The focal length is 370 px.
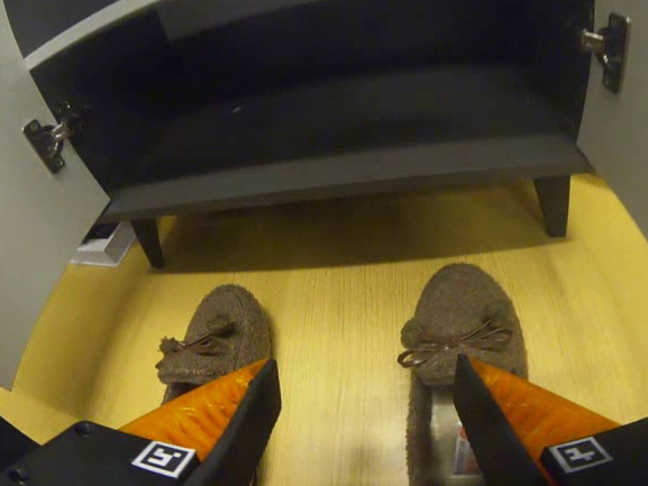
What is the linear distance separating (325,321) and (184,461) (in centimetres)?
25.7

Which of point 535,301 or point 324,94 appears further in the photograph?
point 324,94

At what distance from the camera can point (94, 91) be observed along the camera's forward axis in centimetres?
27.8

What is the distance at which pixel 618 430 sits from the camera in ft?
0.190

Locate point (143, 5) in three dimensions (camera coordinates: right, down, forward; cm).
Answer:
(-12.6, -17.0, 16.2)

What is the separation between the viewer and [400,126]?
0.298 m

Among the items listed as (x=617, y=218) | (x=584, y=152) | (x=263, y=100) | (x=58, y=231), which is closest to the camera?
(x=584, y=152)

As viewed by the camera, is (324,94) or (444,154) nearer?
(444,154)

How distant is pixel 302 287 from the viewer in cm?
35.5

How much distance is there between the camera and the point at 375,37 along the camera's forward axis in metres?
0.356

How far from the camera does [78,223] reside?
272 millimetres

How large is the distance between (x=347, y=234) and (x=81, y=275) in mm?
393

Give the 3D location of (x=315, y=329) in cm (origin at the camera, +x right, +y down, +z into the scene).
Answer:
(-0.9, 9.0, 32.0)

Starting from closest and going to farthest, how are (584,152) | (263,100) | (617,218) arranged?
1. (584,152)
2. (617,218)
3. (263,100)

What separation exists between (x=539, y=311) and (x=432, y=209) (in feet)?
0.579

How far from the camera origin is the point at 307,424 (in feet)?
0.844

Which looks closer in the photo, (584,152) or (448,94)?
(584,152)

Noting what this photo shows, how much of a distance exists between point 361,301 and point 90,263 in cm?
39.8

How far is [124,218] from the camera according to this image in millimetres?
308

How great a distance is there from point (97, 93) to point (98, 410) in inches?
14.44

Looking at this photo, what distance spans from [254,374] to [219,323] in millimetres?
141

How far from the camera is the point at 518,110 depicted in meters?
0.277

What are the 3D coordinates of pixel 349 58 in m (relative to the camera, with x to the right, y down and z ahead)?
(0.026, -0.253, 0.382)
